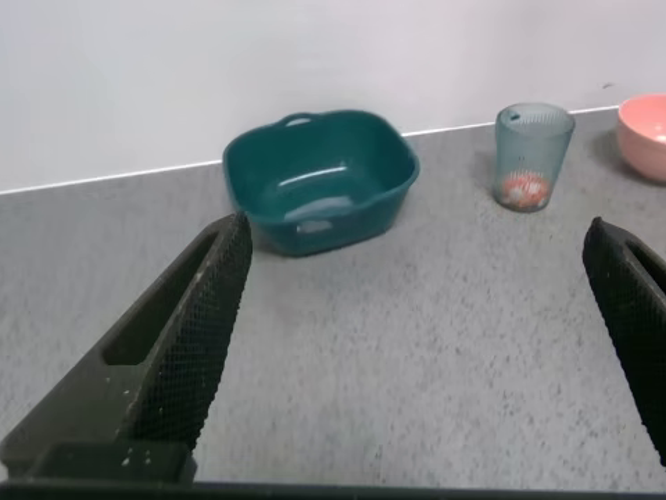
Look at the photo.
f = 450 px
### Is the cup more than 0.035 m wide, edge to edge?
yes

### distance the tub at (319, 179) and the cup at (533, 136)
about 0.282 m

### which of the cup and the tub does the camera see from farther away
the tub

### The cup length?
about 0.131 m

